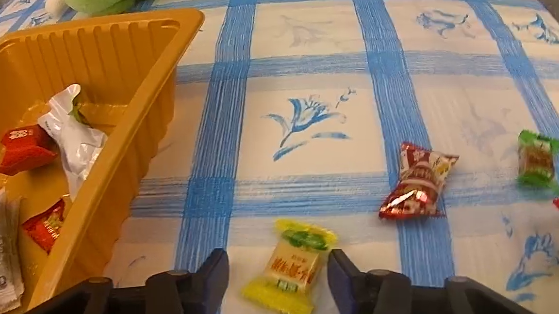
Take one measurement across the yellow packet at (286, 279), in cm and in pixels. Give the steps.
Real span ~ 4.4 cm
Edges: (273, 310), (311, 224)
Apparent span = sqrt((311 - 273)**2 + (310 - 224)**2) = 94 px
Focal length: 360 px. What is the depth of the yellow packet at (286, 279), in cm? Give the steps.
Depth = focal length * real span / apparent span = 360 * 4.4 / 94 = 16.9 cm
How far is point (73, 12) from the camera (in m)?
0.371
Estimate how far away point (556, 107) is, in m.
0.210
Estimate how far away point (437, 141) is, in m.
0.204
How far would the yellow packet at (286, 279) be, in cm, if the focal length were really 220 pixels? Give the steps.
Depth = focal length * real span / apparent span = 220 * 4.4 / 94 = 10.3 cm
